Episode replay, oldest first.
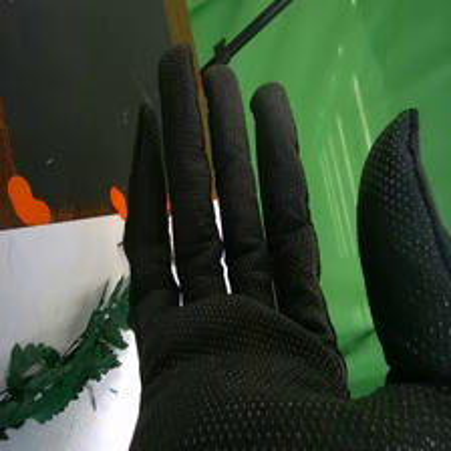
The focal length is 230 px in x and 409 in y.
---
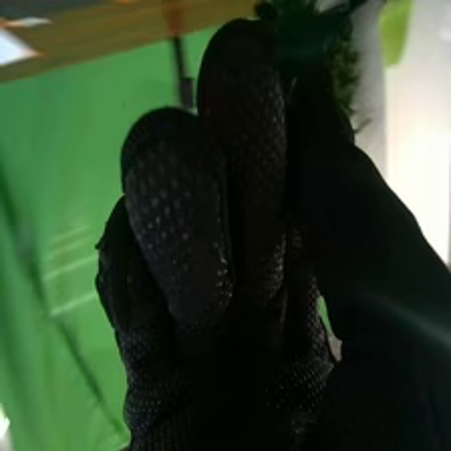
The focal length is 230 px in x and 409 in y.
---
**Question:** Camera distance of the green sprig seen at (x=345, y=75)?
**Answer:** 8.4 feet

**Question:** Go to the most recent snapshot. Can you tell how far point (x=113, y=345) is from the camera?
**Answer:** 4.2 feet

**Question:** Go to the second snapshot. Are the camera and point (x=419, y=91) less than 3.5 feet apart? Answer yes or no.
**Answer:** no

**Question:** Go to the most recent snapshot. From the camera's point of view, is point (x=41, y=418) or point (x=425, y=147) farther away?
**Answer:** point (x=425, y=147)

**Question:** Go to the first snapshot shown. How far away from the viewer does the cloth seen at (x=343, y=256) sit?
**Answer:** 4.1 feet

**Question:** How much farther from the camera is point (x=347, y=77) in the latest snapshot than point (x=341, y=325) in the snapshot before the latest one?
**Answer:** 4.3 feet

